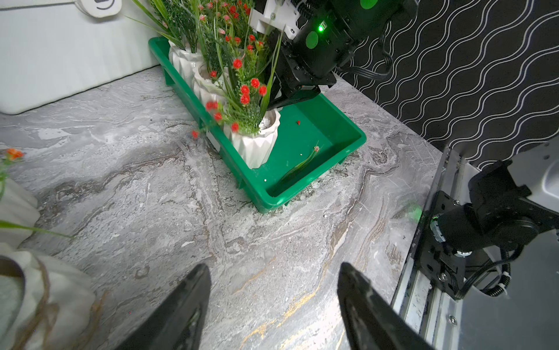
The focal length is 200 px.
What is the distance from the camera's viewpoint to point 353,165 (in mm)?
405

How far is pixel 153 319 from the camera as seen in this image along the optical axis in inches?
2.47

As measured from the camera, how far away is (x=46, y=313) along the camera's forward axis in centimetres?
14.0

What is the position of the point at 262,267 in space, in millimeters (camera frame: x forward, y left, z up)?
(252, 17, -122)

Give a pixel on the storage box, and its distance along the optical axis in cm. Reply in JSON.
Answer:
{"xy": [305, 184], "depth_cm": 26.6}

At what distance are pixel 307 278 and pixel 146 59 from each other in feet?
1.499

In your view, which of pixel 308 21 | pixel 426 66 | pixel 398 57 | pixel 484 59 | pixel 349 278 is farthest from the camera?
pixel 398 57

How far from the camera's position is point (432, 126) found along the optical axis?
1.808 ft

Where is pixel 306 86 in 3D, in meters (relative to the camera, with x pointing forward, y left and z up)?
(0.242, -0.038, 0.092)

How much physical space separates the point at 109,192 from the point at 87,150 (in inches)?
2.99

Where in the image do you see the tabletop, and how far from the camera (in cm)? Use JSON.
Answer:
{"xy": [151, 212], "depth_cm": 25.3}

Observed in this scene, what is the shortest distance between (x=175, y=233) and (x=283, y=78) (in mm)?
225

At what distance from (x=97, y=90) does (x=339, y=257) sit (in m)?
0.471

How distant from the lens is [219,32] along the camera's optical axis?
0.898ft

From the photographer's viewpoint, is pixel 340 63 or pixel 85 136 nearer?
pixel 340 63

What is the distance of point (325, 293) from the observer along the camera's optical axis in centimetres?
25.4

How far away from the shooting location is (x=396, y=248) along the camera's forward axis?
1.052 feet

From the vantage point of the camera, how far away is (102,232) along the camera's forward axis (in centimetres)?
22.7

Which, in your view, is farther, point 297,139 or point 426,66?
point 426,66
